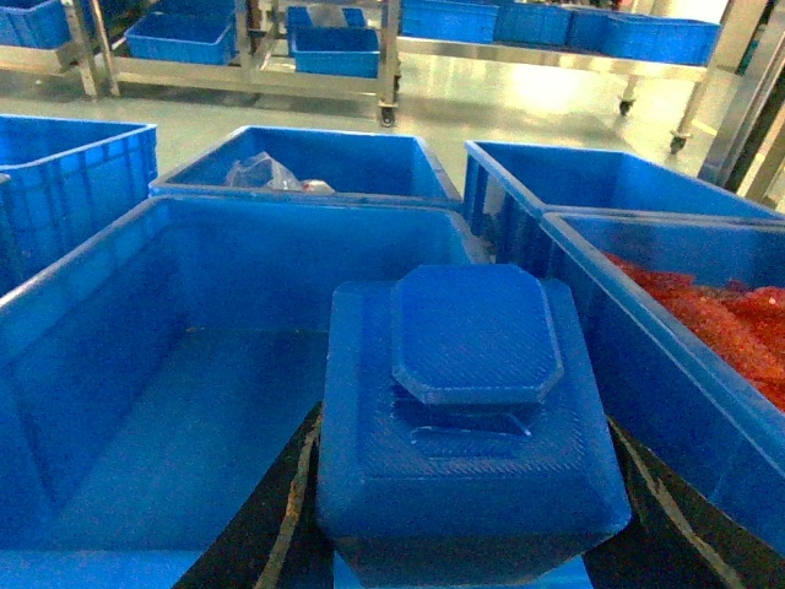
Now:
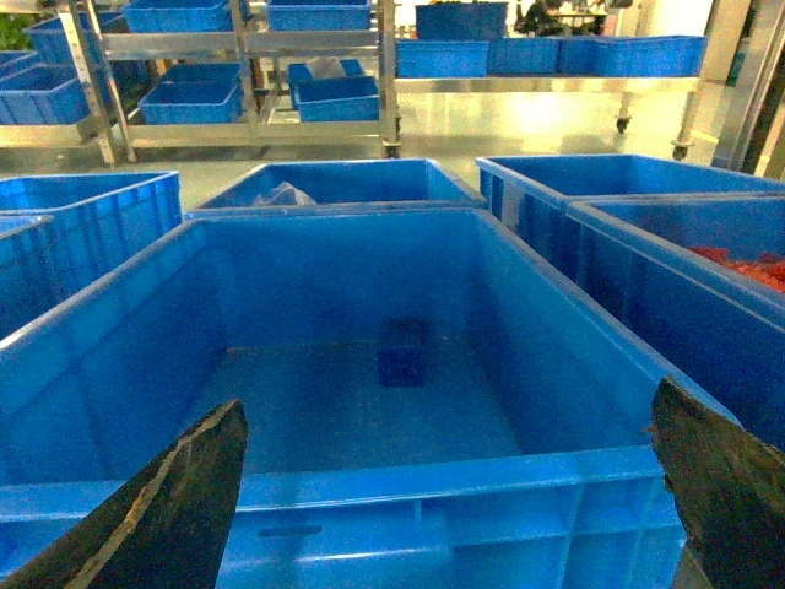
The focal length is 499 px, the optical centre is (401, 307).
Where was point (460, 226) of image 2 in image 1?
[433, 227]
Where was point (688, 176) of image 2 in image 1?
[674, 186]
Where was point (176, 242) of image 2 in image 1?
[134, 224]
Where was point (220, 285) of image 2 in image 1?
[183, 264]
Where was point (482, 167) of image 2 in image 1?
[470, 152]
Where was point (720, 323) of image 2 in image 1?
[664, 374]
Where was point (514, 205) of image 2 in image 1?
[496, 199]
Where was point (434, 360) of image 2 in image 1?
hidden
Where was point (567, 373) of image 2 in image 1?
hidden
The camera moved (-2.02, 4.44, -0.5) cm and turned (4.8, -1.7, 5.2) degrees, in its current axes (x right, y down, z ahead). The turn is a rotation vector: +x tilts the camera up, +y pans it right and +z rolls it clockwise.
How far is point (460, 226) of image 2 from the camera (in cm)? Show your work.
In image 1: (433, 227)
Lens distortion: small
Corrected for the turn = (433, 227) rotated by (-4.8, 1.7, -5.2) degrees = (442, 266)
Parallax in y = 266 − 226 = 40 px
Pixels from centre = 266 − 307 = -41 px
Depth = (focal length × move down − pixels from centre × move ahead) / parallax = (499 × 4.44 − (-41) × (-0.5)) / 40 = (2215.56 − 20.5) / 40 = 2195.06 / 40 = 54.9 cm
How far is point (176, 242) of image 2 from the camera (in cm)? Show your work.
In image 1: (134, 224)
Lens distortion: small
Corrected for the turn = (134, 224) rotated by (-4.8, 1.7, -5.2) degrees = (150, 291)
Parallax in y = 291 − 242 = 49 px
Pixels from centre = 291 − 307 = -16 px
Depth = (focal length × move down − pixels from centre × move ahead) / parallax = (499 × 4.44 − (-16) × (-0.5)) / 49 = (2215.56 − 8) / 49 = 2207.56 / 49 = 45.1 cm
